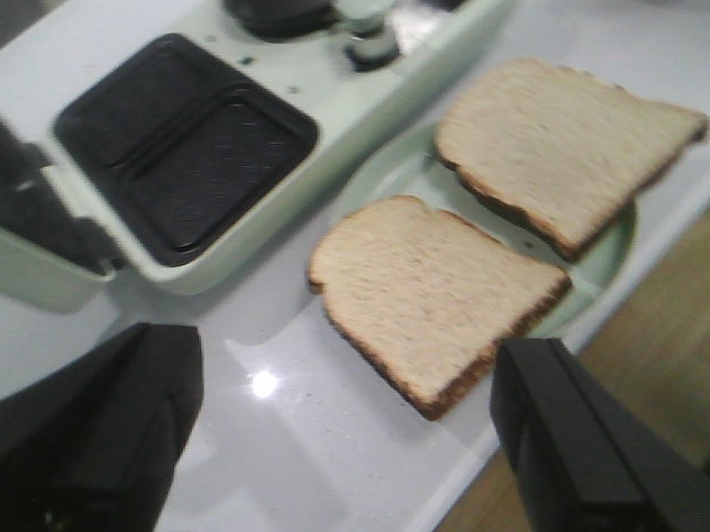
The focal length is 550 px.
The nearer to the camera, of the point at (346, 91) and the point at (440, 456), is the point at (440, 456).
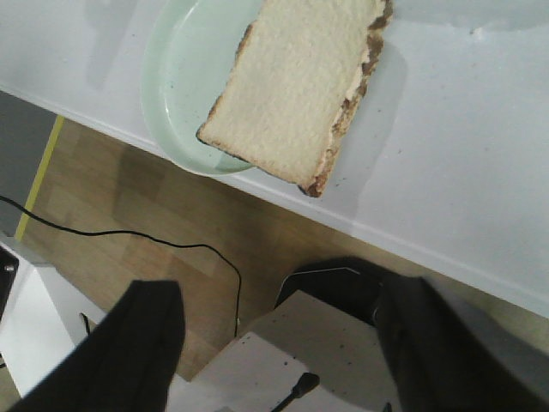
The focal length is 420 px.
The nearer to the camera, of the point at (250, 356) and the point at (455, 208), is the point at (455, 208).
